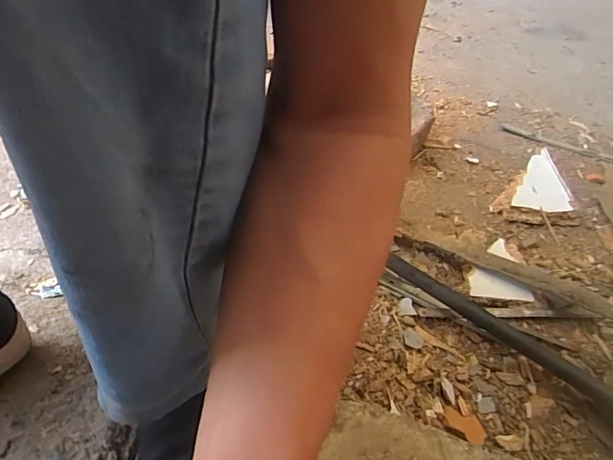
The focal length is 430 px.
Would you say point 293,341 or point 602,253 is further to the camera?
point 602,253

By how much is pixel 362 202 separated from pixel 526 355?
0.317m

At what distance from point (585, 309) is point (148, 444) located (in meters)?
0.456

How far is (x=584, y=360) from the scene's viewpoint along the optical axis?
44.5 cm

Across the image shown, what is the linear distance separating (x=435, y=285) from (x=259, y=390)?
33.1 centimetres

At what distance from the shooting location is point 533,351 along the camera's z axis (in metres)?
0.419

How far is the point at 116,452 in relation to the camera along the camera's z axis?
0.341m

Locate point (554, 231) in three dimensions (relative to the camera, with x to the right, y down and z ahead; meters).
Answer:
(0.323, 0.002, 0.563)

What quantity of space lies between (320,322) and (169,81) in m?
0.119

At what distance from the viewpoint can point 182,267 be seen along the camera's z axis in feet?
0.720

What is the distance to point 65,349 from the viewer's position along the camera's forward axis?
426mm

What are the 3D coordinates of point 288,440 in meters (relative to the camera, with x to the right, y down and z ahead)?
(-0.008, 0.089, 0.182)

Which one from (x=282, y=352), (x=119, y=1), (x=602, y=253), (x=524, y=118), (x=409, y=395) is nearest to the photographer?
(x=119, y=1)

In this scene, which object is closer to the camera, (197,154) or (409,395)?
(197,154)

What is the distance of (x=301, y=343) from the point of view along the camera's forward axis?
0.196 metres

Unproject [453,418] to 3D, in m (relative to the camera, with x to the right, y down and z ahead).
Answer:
(0.139, 0.179, 0.410)

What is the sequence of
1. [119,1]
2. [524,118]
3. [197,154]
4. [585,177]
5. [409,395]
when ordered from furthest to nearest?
[524,118] → [585,177] → [409,395] → [197,154] → [119,1]

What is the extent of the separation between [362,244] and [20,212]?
0.589m

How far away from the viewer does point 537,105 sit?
2.502 feet

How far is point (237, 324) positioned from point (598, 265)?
0.495m

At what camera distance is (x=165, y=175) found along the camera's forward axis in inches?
6.58

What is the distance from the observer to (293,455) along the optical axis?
18.1cm

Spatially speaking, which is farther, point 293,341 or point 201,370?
point 201,370
